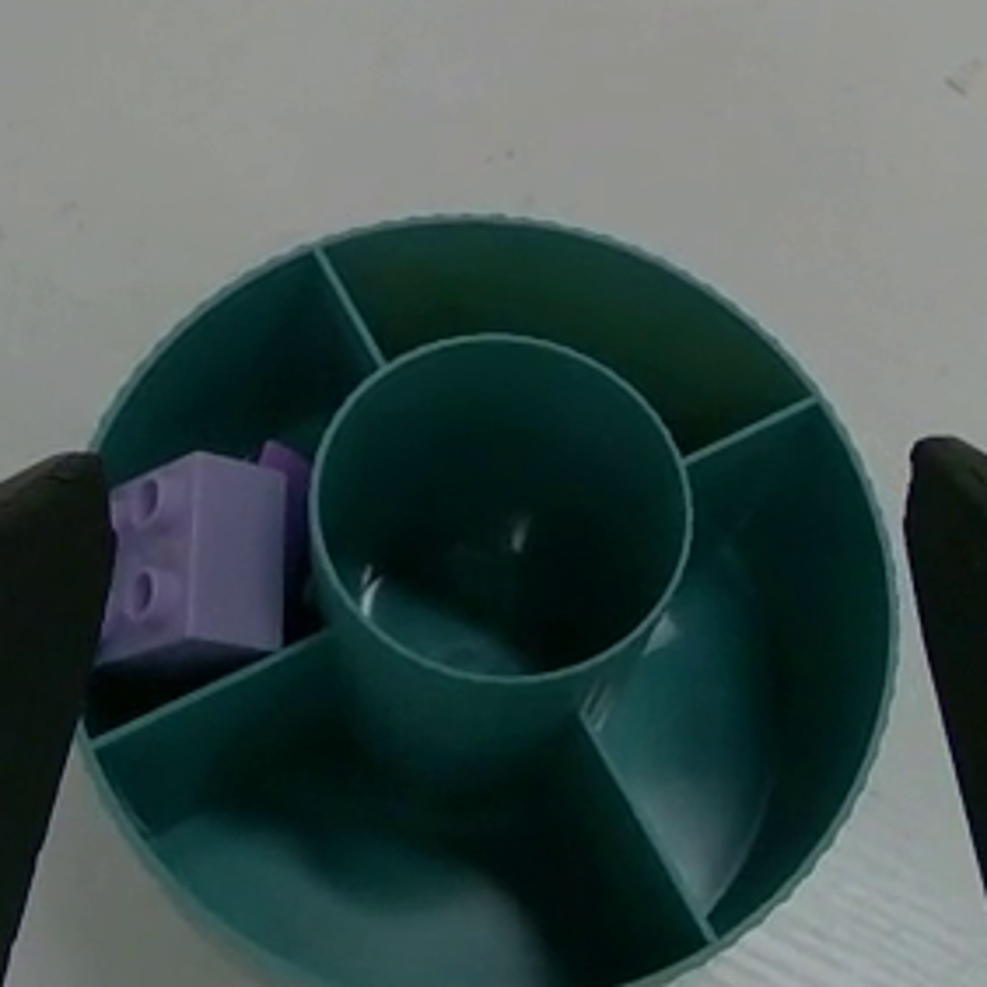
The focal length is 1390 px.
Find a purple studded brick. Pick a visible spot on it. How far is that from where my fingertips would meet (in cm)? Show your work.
Where the fingertips would meet: at (508, 476), depth ≈ 14.9 cm
Purple studded brick: at (201, 565), depth ≈ 22.5 cm
Forward = object depth - fingertip depth = 22.5 - 14.9 = 7.6 cm
Right of the fingertips ≈ -5.3 cm
Down from the fingertips ≈ 2.5 cm
Total distance = √(forward² + right² + down²) = √(7.6² + (-5.3)² + 2.5²) = 9.6 cm
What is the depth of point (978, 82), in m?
0.46
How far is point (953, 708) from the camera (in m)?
0.13
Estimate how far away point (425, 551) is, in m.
0.30
